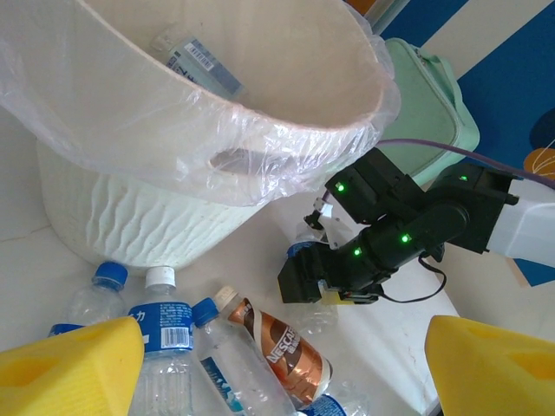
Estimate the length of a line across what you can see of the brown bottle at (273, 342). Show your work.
True span: about 16.3 cm
Edges: (221, 290), (323, 392)
Span in pixels = sqrt((323 - 221)^2 + (392 - 290)^2) = 144 px
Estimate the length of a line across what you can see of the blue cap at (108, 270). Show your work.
True span: about 2.9 cm
Edges: (98, 267), (126, 277)
Span in pixels = sqrt((126 - 98)^2 + (277 - 267)^2) = 30 px
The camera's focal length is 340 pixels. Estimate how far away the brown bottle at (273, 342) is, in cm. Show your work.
Distance = focal length * true span / span in pixels = 340 * 16.3 / 144 = 38.5 cm
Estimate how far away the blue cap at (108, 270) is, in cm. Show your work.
Distance = focal length * true span / span in pixels = 340 * 2.9 / 30 = 32.9 cm
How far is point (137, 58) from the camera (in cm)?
15.1
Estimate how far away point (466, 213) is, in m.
0.292
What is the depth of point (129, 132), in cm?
18.4
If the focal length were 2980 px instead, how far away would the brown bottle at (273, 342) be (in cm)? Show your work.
Distance = focal length * true span / span in pixels = 2980 * 16.3 / 144 = 337.3 cm
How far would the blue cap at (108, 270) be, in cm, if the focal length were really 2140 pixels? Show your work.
Distance = focal length * true span / span in pixels = 2140 * 2.9 / 30 = 206.9 cm
